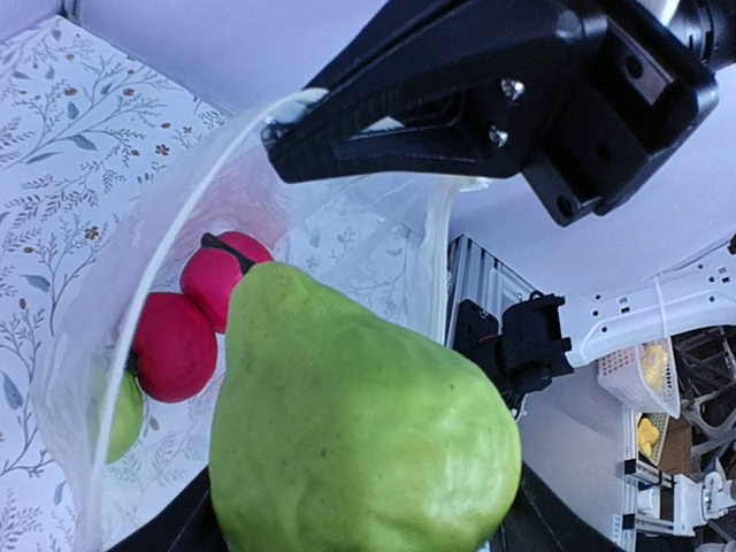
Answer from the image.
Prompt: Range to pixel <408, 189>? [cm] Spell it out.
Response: fifty-three centimetres

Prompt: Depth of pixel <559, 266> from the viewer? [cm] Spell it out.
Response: sixty centimetres

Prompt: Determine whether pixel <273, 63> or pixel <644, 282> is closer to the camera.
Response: pixel <644, 282>

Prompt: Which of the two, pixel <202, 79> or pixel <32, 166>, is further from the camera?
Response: pixel <202, 79>

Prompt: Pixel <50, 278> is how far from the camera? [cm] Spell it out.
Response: twenty-six centimetres

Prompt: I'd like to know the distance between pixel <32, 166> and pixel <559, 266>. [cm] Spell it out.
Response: seventy-three centimetres

